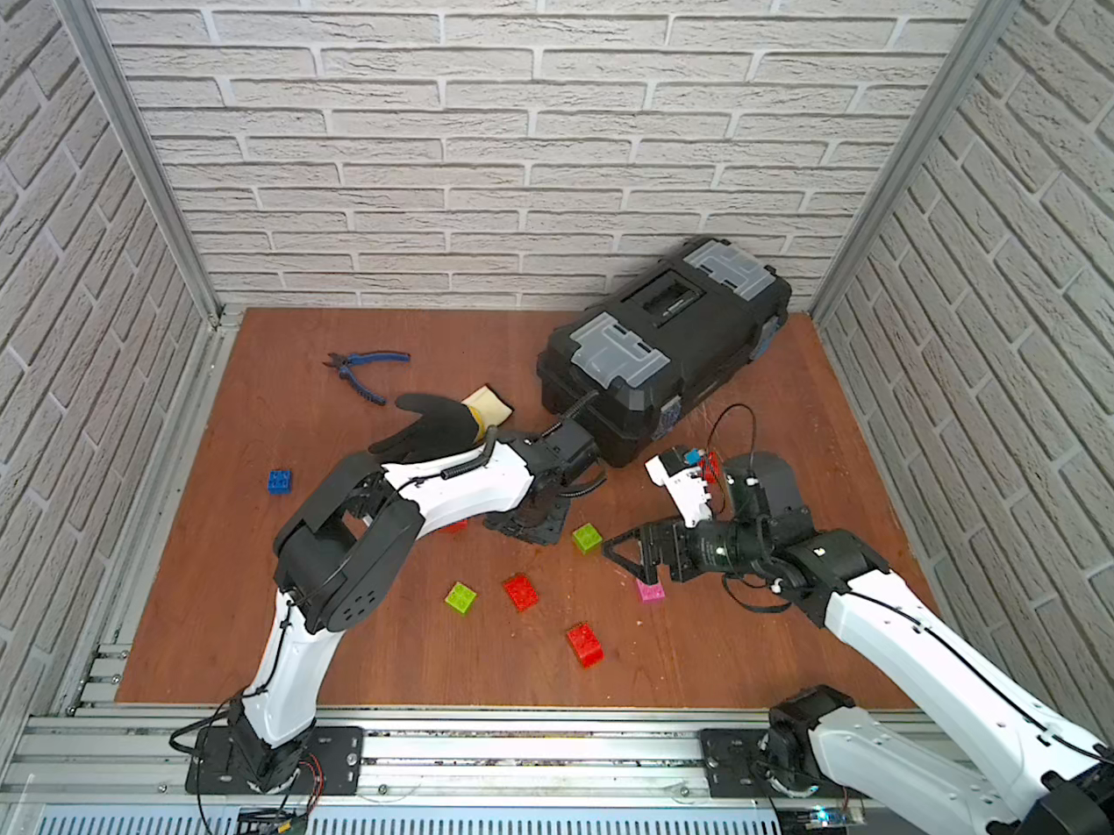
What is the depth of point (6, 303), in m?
0.72
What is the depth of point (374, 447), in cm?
102.8
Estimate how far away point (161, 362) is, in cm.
109.9
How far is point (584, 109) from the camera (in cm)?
96.1
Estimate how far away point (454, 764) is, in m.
0.77
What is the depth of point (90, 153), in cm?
88.6
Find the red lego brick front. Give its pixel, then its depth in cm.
(588, 648), 83.2 cm
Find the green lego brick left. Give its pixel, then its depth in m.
(460, 597), 0.869 m
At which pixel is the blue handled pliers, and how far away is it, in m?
(345, 365), 1.125 m
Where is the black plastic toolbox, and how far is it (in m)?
(612, 378), 0.905 m
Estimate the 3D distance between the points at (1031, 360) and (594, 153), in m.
0.65
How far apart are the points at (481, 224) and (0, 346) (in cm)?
71.7
